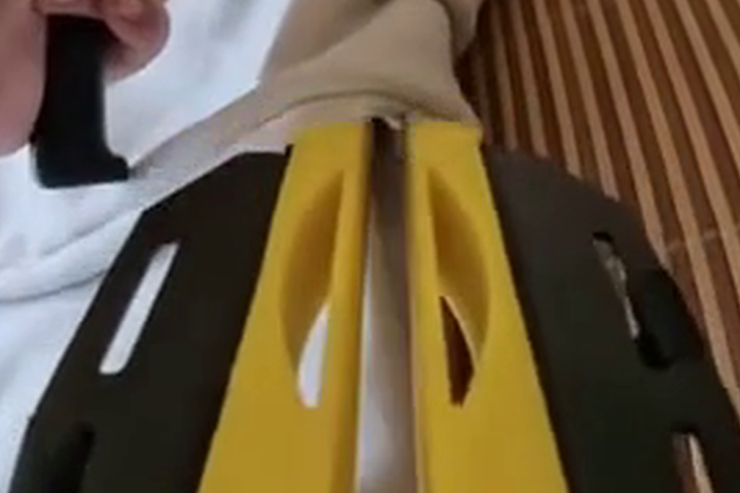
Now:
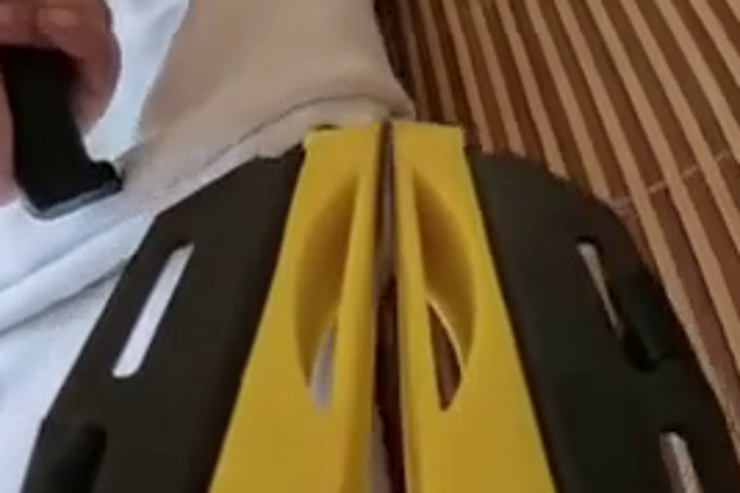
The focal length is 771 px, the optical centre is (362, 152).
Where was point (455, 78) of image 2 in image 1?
[544, 88]
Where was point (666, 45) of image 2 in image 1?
out of view
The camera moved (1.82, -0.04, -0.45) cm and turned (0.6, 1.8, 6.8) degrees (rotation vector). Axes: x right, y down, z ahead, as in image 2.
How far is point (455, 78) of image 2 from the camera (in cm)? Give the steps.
Match in image 1: (544, 88)
Lens distortion: small
Corrected for the turn = (544, 88) rotated by (-0.6, -1.8, -6.8) degrees = (510, 77)
Disparity in x = 510 - 455 = 55 px
Pixels from centre = 510 - 362 = 148 px
Depth = (focal length * move right - pixels from centre * move ahead) / disparity = (771 * 1.82 - 148 * (-0.45)) / 55 = (1403.22 - (-66.6)) / 55 = 1469.82 / 55 = 26.7 cm
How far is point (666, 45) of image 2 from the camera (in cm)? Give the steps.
Match in image 1: out of view, so can't triangulate
Depth ~ 22.3 cm
